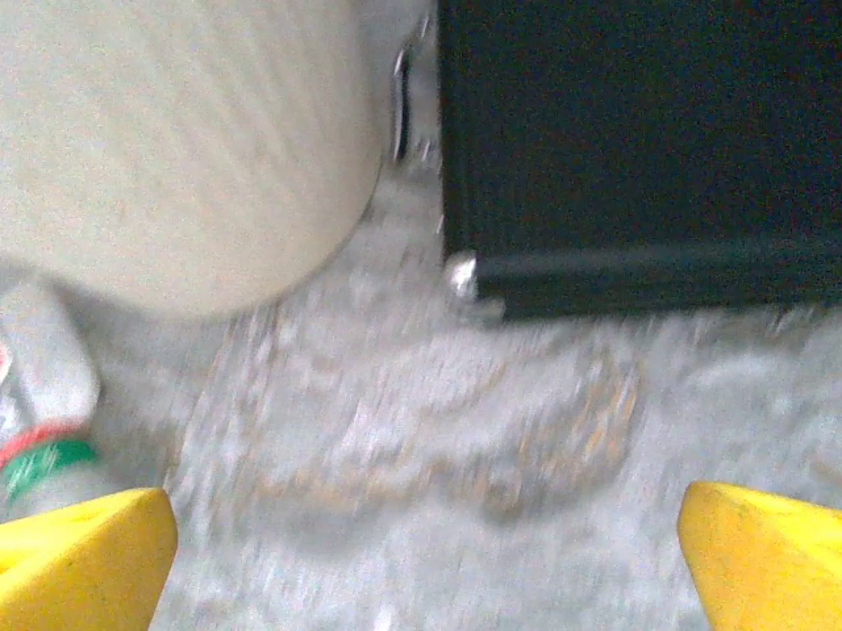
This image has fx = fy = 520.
(1) Which side of the frame, left or right, is free of the black box at <632, 132>?
Solution: left
(2) Which direction, left or right, would you tug the green-capped bottle at <40, 454> to get it farther from the middle of the image?
Solution: left
(3) If the green-capped bottle at <40, 454> were reflected across the gripper in the camera view, which side of the gripper would it end up on, left or right?
Solution: right
